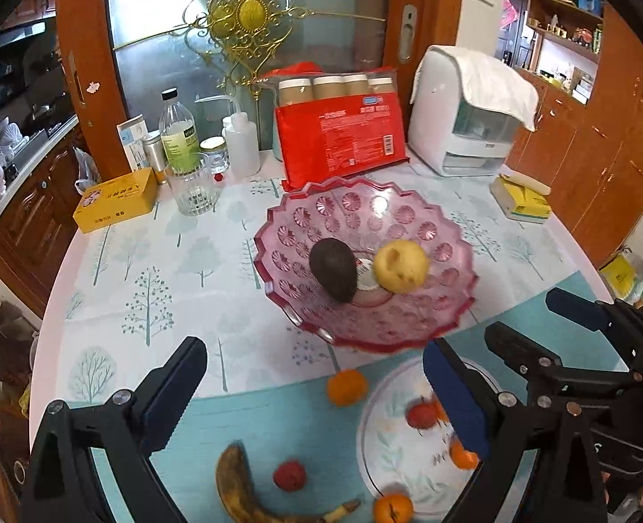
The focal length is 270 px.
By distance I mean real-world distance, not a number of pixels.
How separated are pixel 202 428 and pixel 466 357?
326 mm

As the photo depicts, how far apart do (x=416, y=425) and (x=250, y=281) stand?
0.273m

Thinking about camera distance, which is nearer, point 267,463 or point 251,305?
point 267,463

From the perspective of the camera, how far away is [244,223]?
433 mm

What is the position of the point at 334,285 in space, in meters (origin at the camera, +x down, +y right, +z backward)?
(0.028, 0.015, -0.321)

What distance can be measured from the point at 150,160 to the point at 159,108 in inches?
5.17

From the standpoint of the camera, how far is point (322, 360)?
0.297m

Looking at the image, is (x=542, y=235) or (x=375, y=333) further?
(x=542, y=235)

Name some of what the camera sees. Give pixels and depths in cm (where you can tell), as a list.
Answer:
- small red fruit (289, 476): 19.1 cm
- spotted banana (247, 497)

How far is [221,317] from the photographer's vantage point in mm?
322

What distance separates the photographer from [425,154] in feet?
1.857

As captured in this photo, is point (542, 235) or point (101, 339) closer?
point (101, 339)

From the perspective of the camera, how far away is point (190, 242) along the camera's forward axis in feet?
1.311

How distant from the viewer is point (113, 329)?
0.292 metres

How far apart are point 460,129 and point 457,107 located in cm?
5.4

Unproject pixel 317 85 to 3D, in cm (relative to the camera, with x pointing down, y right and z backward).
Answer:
(-30.9, -0.4, -40.9)

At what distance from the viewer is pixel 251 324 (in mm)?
320

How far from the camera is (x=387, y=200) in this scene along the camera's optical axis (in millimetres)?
409
